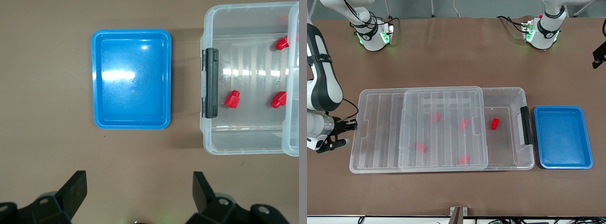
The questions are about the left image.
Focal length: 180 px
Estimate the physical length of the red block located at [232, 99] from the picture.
I'd put the red block located at [232, 99] at 2.4 inches.
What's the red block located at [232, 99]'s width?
My estimate is 1.6 inches.
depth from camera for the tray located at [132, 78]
Estimated at 24.9 inches.
